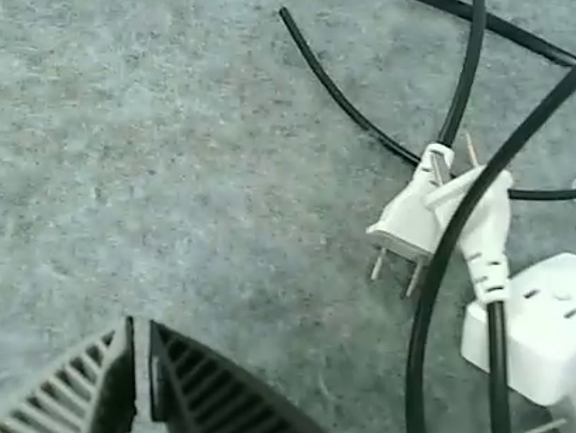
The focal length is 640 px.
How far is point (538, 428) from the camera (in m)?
0.17
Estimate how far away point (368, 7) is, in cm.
19.1
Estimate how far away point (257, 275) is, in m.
0.17
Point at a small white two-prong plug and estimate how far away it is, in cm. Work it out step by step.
Position in the image: (404, 232)
Opposite edges: (389, 203), (440, 228)
Span in pixels = √((440 - 389)² + (228 - 203)²) = 57 px
Real span ≈ 1.4 cm
Distance from the camera = focal length × real span / span in pixels = 640 × 1.4 / 57 = 15.7 cm
